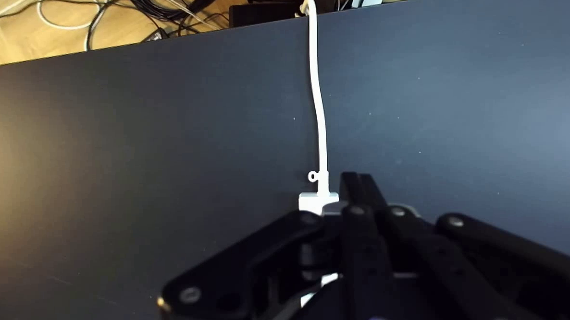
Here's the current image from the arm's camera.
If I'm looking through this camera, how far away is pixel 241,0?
122 centimeters
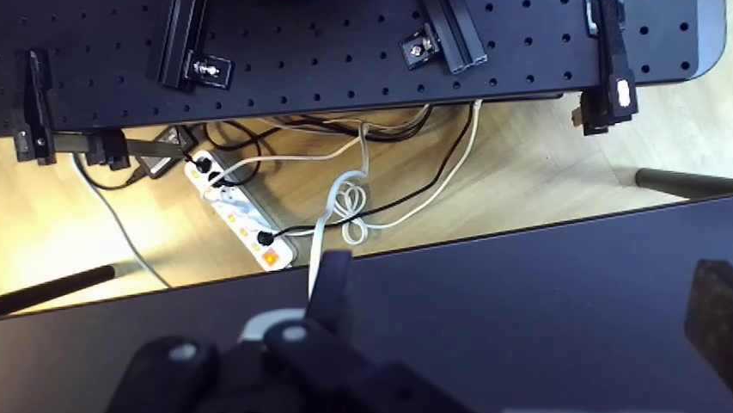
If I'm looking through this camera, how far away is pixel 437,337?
61 centimeters
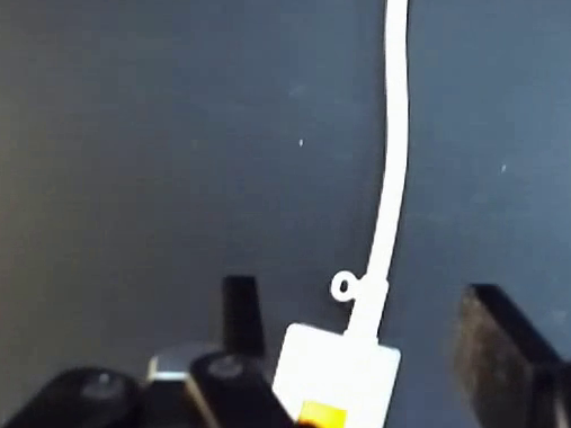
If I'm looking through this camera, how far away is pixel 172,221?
43 centimeters
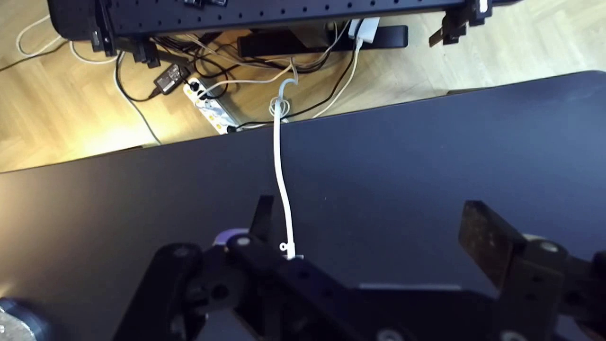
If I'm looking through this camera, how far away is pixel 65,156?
152 centimeters
